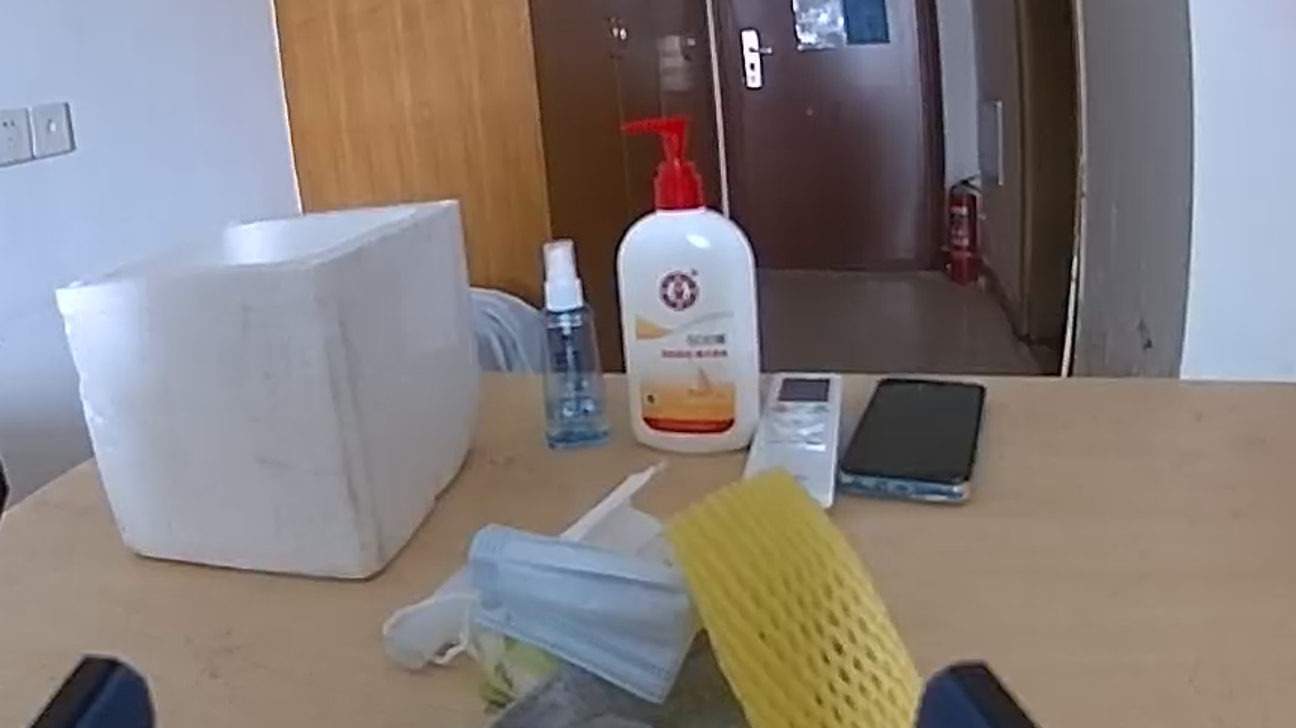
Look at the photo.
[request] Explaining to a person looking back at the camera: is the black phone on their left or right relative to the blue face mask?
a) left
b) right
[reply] a
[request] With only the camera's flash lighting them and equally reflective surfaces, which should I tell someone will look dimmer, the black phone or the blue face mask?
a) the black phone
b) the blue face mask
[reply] a
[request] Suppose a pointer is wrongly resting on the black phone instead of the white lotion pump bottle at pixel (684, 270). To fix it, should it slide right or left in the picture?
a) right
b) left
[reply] b
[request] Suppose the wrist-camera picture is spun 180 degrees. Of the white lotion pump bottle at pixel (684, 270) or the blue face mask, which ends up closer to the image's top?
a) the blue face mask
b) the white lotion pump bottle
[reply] a
